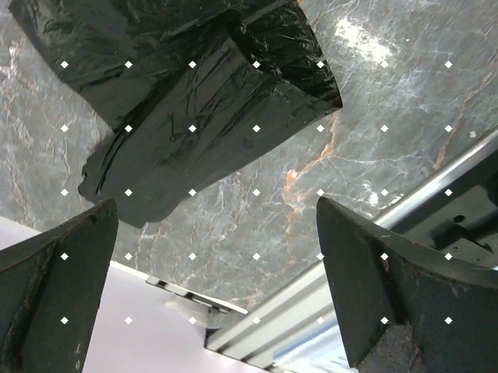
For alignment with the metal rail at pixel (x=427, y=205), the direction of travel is right.
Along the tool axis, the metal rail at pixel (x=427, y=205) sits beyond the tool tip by 3.0 cm.
